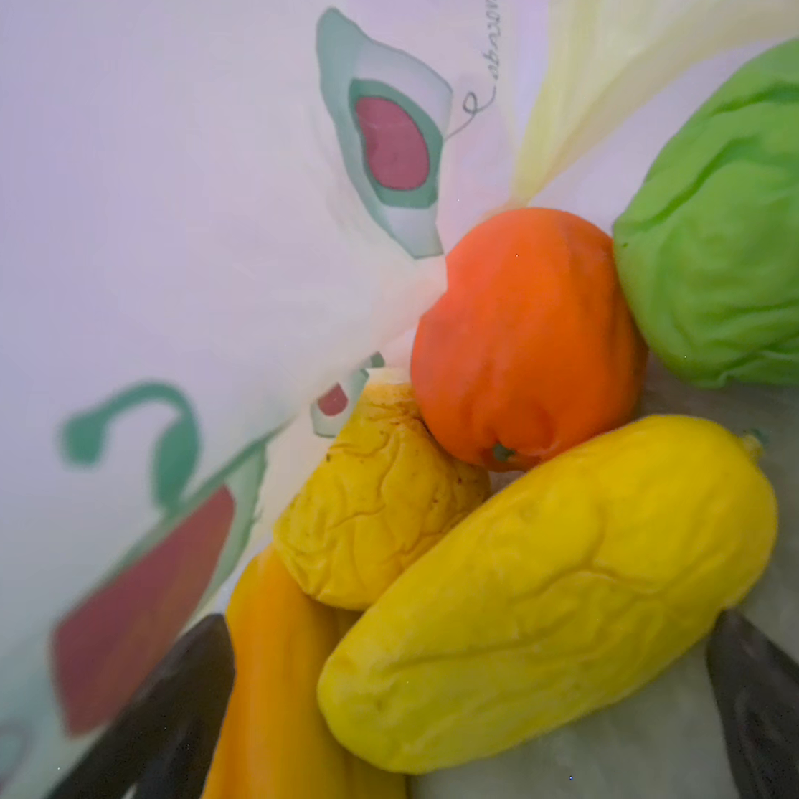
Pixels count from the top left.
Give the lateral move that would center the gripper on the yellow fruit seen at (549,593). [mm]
Right 18 millimeters.

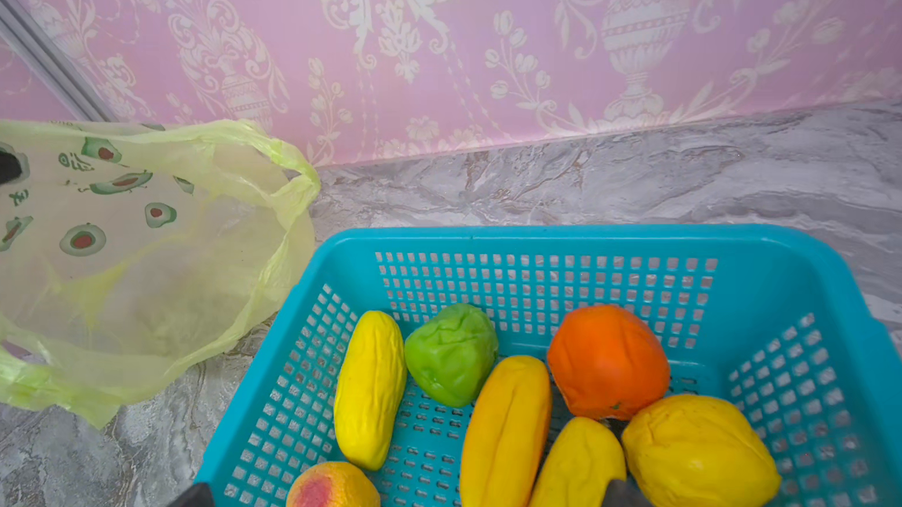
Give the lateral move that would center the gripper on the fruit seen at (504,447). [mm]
Right 70 millimeters.

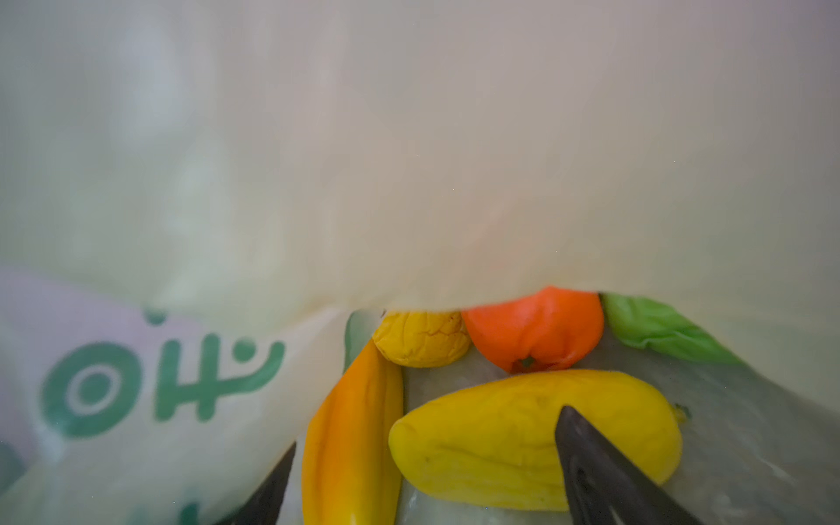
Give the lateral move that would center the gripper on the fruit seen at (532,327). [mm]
Right 49 millimeters.

